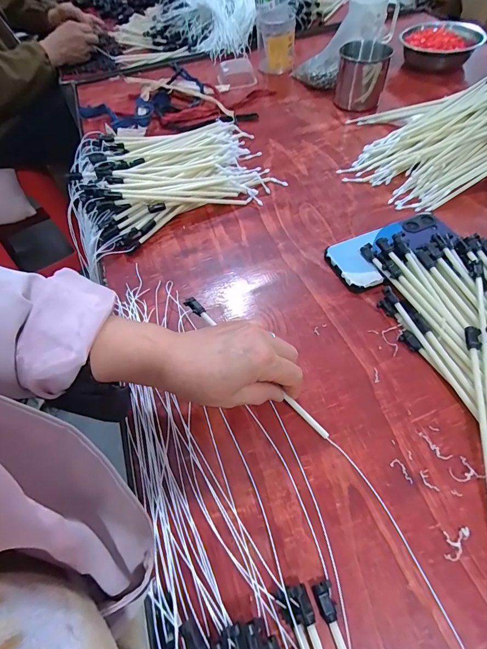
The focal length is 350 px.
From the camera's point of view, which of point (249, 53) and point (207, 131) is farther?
point (249, 53)

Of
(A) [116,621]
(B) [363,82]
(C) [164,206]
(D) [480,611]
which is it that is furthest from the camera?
(B) [363,82]

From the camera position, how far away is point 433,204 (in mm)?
501

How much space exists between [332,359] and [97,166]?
0.448m

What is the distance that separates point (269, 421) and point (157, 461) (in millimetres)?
110

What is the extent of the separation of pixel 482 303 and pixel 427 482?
0.194 m

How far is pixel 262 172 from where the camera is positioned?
572 millimetres

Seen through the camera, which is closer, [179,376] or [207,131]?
[179,376]

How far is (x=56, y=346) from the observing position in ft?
0.843

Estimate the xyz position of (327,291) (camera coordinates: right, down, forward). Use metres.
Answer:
(0.102, -0.040, 0.427)

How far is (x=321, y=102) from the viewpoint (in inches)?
28.19

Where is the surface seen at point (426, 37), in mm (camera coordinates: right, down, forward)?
(404, -635, 772)

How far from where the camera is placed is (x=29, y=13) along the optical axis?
2.869 ft

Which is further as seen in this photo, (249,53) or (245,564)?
(249,53)

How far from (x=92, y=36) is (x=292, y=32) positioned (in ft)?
1.646

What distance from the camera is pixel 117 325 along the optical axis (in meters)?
0.286

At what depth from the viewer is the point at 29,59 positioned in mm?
791

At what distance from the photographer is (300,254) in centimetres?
46.7

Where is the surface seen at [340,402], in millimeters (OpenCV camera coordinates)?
(96, 77, 345)

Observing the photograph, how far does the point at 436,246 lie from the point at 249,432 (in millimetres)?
311

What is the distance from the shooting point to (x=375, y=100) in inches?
26.86

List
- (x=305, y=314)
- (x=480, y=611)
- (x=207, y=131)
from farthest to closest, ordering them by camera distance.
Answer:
(x=207, y=131) → (x=305, y=314) → (x=480, y=611)

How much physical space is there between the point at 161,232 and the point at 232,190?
4.98 inches
